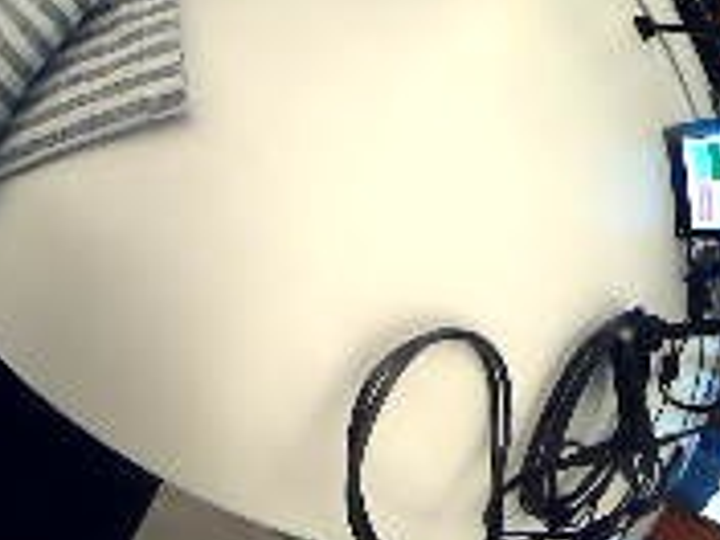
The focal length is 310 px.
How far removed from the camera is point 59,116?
11.8cm

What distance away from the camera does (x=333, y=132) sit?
0.147m

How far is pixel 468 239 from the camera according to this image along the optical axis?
0.520 ft

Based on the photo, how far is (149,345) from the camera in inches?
5.18

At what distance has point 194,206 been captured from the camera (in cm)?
13.7

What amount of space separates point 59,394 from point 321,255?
7.00 inches

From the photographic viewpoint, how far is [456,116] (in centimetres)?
15.6

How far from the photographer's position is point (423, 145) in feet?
0.504

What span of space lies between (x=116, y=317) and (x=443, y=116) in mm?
205

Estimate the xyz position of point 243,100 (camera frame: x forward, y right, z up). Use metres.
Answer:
(0.141, -0.059, 0.089)

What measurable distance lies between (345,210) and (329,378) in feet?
0.270

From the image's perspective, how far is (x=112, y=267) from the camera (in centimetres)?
12.9

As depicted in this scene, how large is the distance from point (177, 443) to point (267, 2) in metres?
0.261

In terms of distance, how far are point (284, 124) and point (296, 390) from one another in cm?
13.3

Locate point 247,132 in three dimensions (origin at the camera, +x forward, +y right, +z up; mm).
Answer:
(142, -56, 70)

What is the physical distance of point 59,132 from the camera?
0.117 metres

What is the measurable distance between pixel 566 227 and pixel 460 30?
13.9 cm

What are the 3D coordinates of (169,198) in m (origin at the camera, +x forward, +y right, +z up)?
(0.135, -0.095, 0.036)
